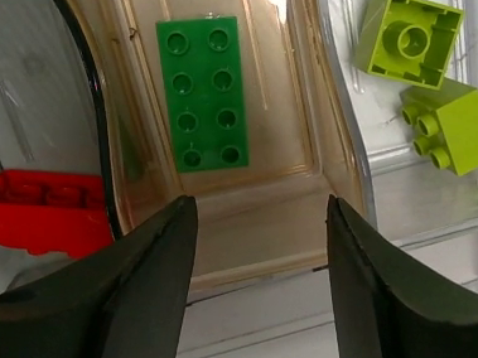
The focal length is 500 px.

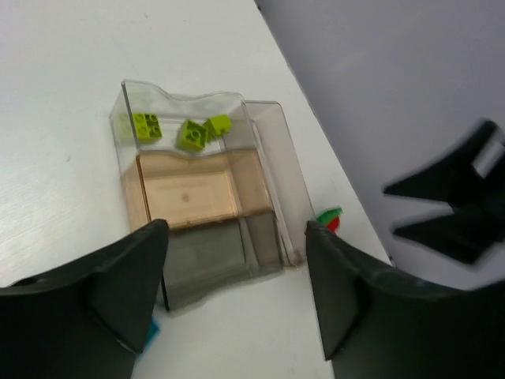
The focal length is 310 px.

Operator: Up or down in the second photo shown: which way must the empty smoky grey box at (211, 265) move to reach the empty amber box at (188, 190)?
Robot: up
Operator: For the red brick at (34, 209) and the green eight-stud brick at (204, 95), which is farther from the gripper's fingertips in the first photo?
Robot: the red brick
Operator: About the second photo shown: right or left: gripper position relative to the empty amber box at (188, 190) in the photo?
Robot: right
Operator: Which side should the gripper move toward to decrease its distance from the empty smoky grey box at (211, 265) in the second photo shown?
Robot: left
